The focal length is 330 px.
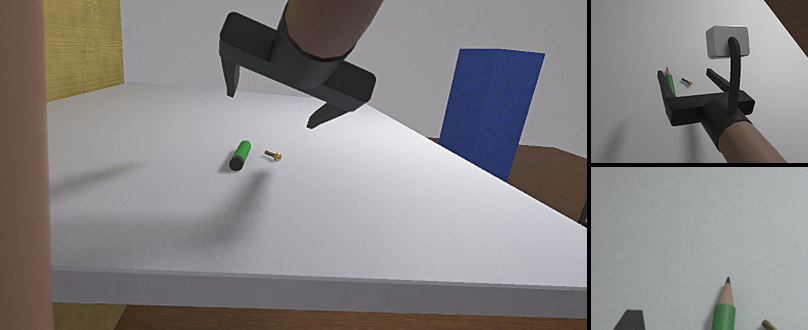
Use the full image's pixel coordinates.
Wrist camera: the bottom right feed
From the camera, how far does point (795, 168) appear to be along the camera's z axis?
1.156 feet

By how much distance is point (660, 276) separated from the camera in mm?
331

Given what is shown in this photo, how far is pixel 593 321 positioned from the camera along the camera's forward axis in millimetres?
328

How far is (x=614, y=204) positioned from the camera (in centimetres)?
44.1

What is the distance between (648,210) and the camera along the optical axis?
406 mm

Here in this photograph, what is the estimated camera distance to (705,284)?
302mm

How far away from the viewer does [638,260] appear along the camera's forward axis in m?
0.358
